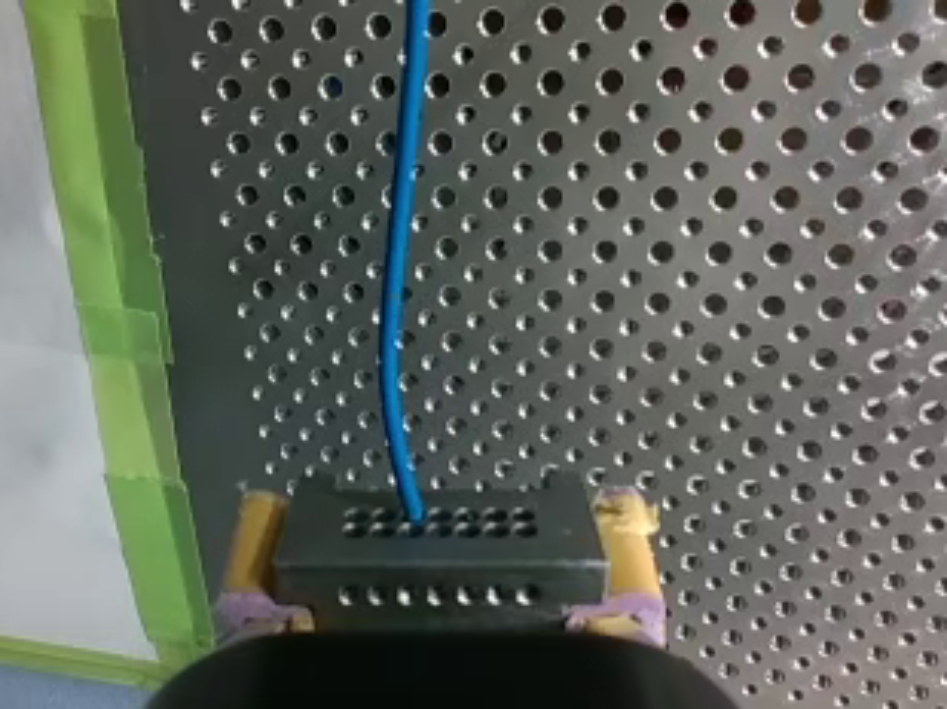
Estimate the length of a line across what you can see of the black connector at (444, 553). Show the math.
Real size ≈ 3.9 cm
Endpoints: (275, 560), (598, 548)
Size in pixels = √((598 - 275)² + (560 - 548)²) = 323 px
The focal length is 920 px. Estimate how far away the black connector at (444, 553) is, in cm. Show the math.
Distance = focal length × real size / size in pixels = 920 × 3.9 / 323 = 11.1 cm
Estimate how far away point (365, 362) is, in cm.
38.5
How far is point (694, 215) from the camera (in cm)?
32.5
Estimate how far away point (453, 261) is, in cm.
35.3
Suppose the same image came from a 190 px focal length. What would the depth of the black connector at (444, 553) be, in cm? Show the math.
Distance = focal length × real size / size in pixels = 190 × 3.9 / 323 = 2.3 cm
